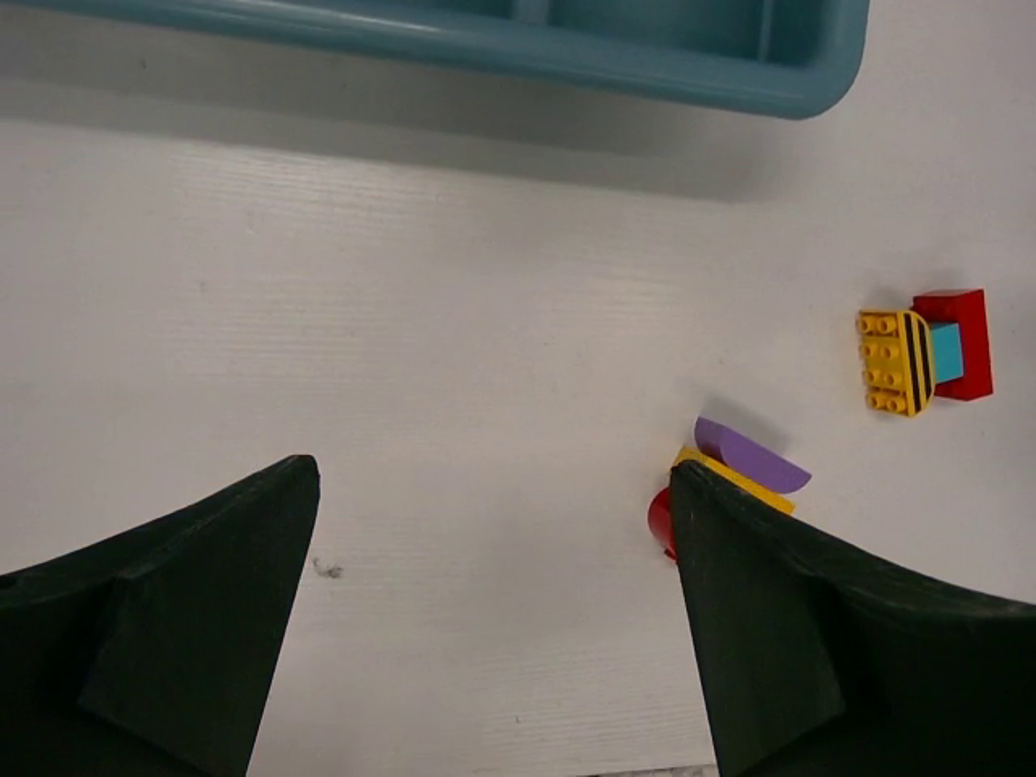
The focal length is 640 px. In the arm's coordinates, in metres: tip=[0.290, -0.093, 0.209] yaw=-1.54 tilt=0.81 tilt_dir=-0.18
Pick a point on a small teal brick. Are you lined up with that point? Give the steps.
Small teal brick: pixel (944, 332)
Spot straight below the gripper: (423, 394)
Gap right in the picture ~ 0.291 m
Gap up in the picture ~ 0.036 m
Picture right, in the arm's axes = (cos(yaw), sin(yaw)) = (cos(-1.54), sin(-1.54)) = (0.031, -1.000)
Picture up, in the arm's axes = (-sin(yaw), cos(yaw)) = (1.000, 0.031)
Move = gap right * picture right + gap up * picture up = 0.291 * (0.031, -1.000) + 0.036 * (1.000, 0.031) = (0.045, -0.290) m
New position = tip + move = (0.290, -0.093) + (0.045, -0.290) = (0.335, -0.383) m
Distance to move = sqrt(0.045**2 + (-0.290)**2) = 0.293 m
Lined up (within 0.02 m)? 0.293 >= 0.02, so no
